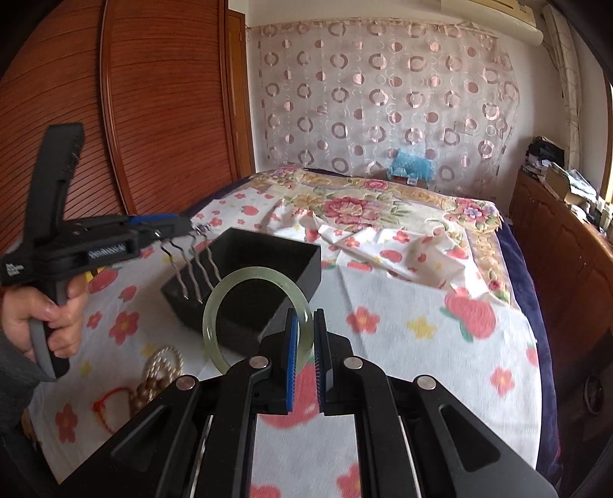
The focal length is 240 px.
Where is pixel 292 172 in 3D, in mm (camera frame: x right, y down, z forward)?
(-81, -530, 1392)

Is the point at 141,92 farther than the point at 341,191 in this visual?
No

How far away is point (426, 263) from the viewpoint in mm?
677

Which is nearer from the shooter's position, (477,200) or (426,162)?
(477,200)

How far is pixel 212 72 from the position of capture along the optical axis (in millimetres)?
874

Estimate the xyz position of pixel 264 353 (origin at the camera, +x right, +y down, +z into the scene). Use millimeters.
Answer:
(-16, 38, 86)

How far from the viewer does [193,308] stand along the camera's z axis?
0.19 m

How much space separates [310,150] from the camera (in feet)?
6.61

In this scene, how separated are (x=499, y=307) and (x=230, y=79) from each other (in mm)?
1480

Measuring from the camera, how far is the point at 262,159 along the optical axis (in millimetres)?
2237

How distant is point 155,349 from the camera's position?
21.1 cm

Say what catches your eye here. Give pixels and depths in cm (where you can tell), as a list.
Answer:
- pale green bangle [215, 307]
- strawberry-print cloth [422, 345]: 20.7 cm
- red cord bracelet [105, 400]

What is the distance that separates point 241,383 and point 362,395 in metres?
0.04

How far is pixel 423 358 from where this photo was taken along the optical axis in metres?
0.20

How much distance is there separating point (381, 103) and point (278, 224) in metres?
1.46

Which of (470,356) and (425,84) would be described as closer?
(470,356)

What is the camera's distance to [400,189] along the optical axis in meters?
1.19

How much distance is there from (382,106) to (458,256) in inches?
61.06
